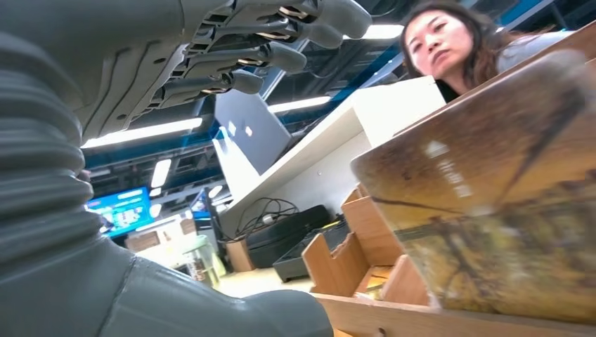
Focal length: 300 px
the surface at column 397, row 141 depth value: 0.072 meters
